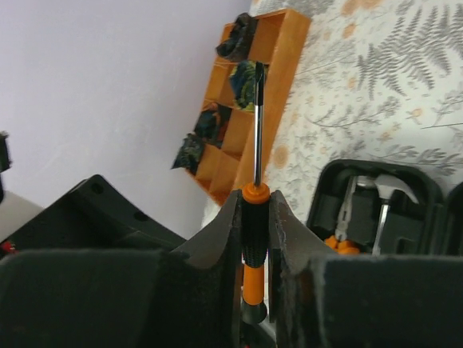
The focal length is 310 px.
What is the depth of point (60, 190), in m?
0.621
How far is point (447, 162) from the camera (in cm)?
28.5
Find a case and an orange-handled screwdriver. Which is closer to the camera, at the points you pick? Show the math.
Case: pixel (439, 226), depth ≈ 25.0 cm
Orange-handled screwdriver: pixel (256, 192), depth ≈ 13.2 cm
Depths: 13.2 < 25.0
Closer: orange-handled screwdriver
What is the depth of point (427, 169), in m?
0.300
